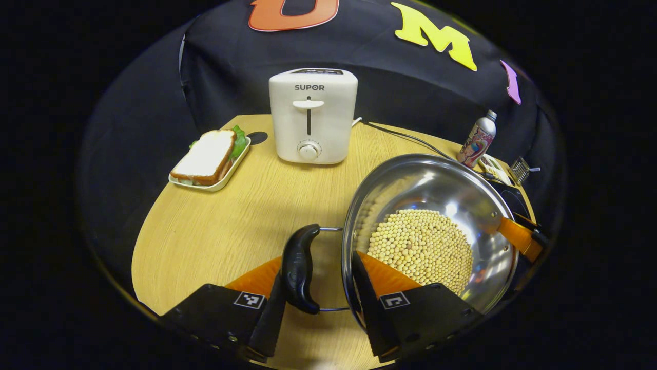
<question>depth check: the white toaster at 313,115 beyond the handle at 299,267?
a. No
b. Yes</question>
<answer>b. Yes</answer>
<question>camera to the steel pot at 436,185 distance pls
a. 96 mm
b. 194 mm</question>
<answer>b. 194 mm</answer>
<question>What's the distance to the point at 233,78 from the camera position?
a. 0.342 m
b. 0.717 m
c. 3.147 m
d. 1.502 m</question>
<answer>a. 0.342 m</answer>
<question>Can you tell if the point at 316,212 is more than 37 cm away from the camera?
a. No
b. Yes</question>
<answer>a. No</answer>
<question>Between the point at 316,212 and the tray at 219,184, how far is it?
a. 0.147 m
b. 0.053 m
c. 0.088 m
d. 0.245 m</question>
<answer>a. 0.147 m</answer>
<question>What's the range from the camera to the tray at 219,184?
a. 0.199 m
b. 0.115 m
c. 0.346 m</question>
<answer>a. 0.199 m</answer>
